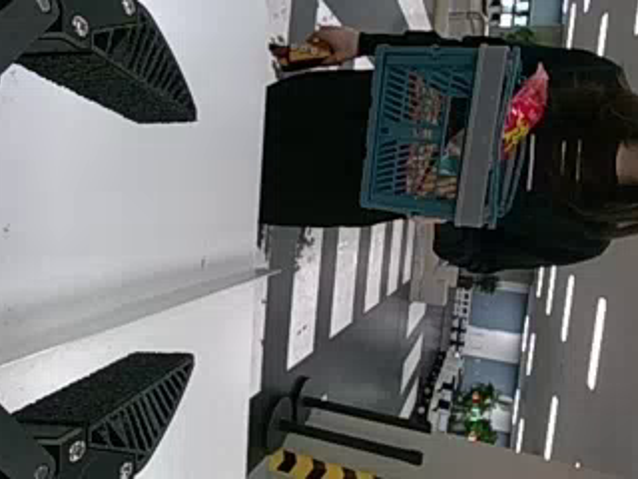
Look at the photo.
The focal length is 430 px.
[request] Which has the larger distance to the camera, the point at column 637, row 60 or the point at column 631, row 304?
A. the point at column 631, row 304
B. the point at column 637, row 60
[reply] B.
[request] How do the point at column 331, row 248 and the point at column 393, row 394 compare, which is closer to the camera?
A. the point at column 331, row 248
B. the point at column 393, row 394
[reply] A.
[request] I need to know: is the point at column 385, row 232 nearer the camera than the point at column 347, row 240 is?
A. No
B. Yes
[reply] A.
